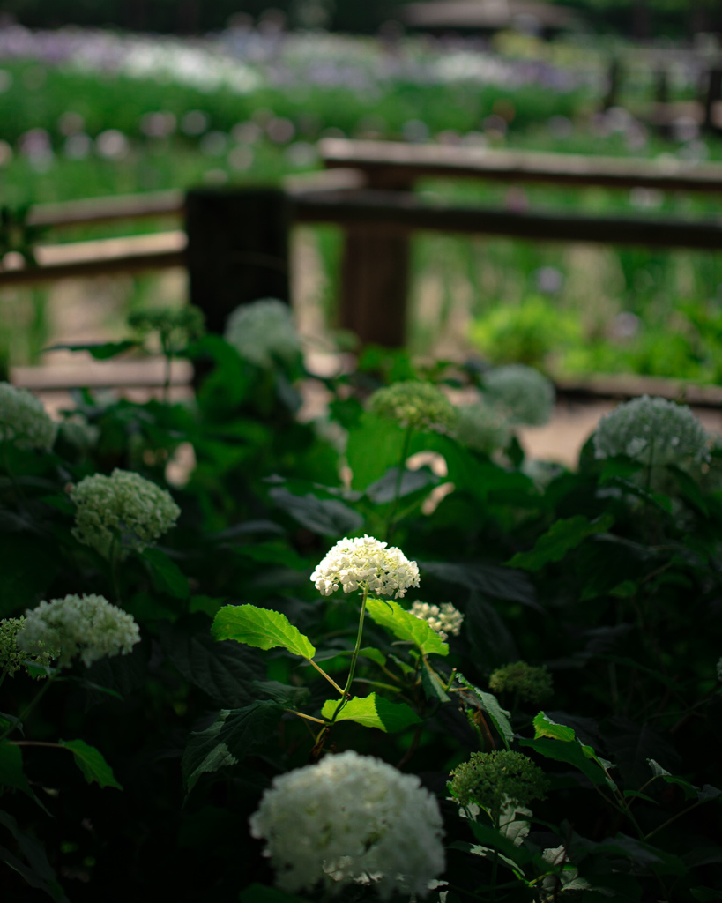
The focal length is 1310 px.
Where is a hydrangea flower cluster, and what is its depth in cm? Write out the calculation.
Pixel: (78, 630)
Endpoints: (18, 631), (138, 630)
Size in pixels = sqrt((138 - 18)^2 + (631 - 630)^2) = 120 px
True size ≈ 11.4 cm
Depth = focal length * true size / size in pixels = 1310 * 11.4 / 120 = 124.5 cm
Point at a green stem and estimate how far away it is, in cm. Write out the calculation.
Pixel: (353, 656)
Endpoints: (335, 720), (368, 588)
Size in pixels = sqrt((368 - 335)^2 + (720 - 588)^2) = 136 px
True size ≈ 13.2 cm
Depth = focal length * true size / size in pixels = 1310 * 13.2 / 136 = 127.1 cm
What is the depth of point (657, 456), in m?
1.660
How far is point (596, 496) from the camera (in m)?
1.715
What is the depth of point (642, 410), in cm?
162.2
